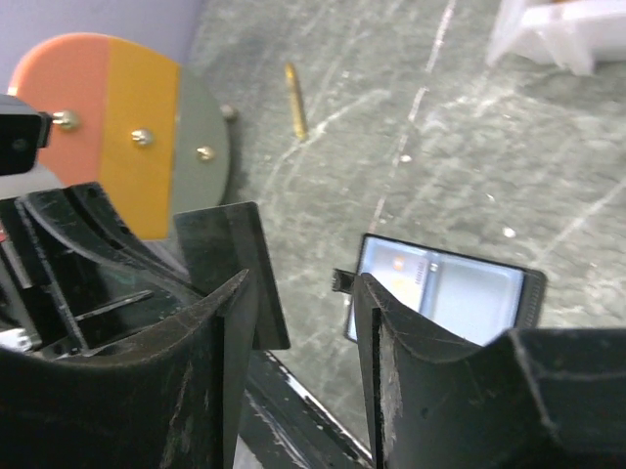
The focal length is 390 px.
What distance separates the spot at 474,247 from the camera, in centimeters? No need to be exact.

The spot at 474,247 sits about 30 cm away.

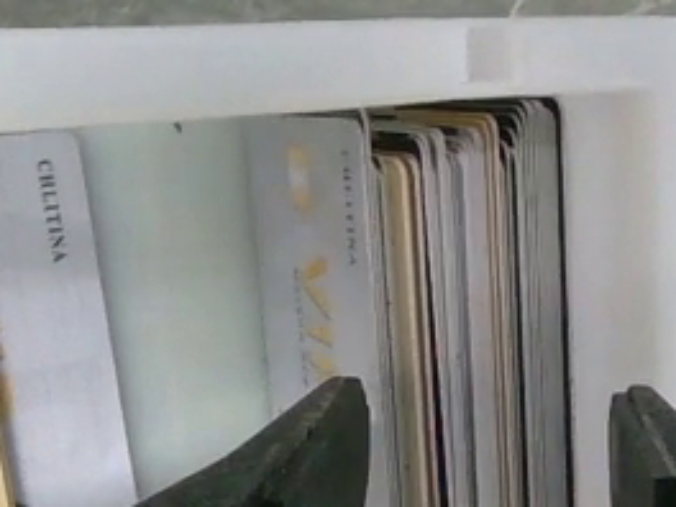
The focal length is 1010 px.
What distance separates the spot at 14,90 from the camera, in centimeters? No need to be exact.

The spot at 14,90 sits about 11 cm away.

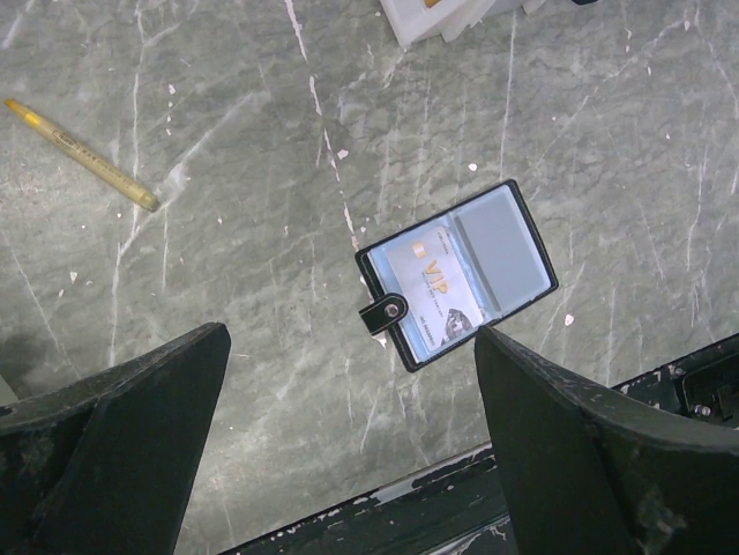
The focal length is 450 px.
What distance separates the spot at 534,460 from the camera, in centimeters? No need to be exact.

The spot at 534,460 sits about 10 cm away.

